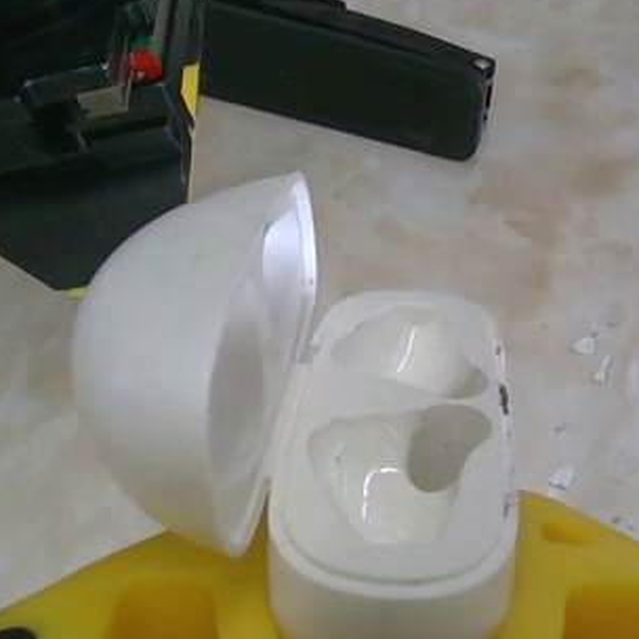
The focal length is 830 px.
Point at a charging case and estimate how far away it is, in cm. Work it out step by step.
Location: (366, 421)
Endpoints: (161, 219), (492, 635)
Size in pixels = sqrt((492 - 161)^2 + (635 - 219)^2) = 532 px
Real size: about 4.4 cm
Distance = focal length * real size / size in pixels = 830 * 4.4 / 532 = 6.9 cm
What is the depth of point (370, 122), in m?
0.329
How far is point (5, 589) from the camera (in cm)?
20.4
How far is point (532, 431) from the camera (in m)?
0.233
